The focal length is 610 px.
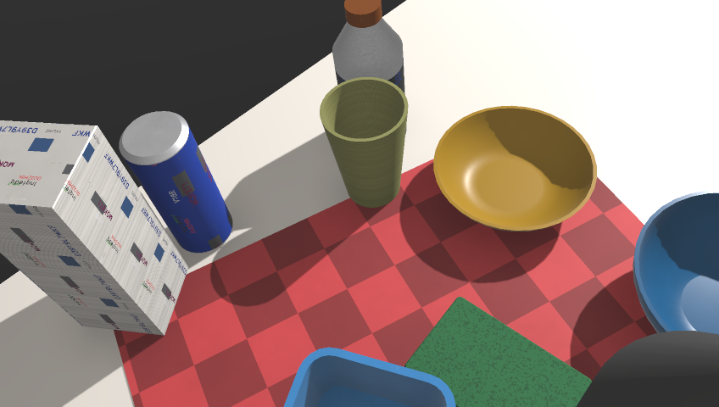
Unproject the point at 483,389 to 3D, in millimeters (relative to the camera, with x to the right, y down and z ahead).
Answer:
(86, 129, 421)

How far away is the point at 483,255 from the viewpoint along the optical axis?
519mm

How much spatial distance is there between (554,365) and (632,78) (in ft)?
1.120

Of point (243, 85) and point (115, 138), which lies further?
point (243, 85)

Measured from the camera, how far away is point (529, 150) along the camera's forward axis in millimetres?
570

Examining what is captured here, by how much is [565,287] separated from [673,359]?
1.017 ft

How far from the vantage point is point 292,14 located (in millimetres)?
889

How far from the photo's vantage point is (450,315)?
455 millimetres

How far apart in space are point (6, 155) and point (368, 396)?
29.6cm

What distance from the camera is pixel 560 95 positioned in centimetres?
61.8

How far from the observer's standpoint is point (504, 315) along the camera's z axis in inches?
19.13

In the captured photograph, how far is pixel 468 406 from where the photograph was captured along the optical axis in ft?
1.364

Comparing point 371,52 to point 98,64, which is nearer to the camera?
point 371,52

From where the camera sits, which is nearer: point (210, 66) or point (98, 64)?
point (98, 64)

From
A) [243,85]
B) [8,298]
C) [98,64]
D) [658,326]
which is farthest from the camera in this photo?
[243,85]

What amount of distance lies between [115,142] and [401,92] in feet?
1.524

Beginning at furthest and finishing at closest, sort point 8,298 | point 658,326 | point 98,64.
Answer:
point 98,64, point 8,298, point 658,326

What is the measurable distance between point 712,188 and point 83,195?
0.508 m

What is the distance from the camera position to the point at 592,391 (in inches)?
8.52

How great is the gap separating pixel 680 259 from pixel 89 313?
18.72 inches

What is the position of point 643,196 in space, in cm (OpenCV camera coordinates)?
(25.2, -0.6, 53.9)

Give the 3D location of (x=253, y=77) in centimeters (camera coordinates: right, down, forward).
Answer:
(-15.7, -18.7, 90.5)

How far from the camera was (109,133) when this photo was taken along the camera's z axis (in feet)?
2.567
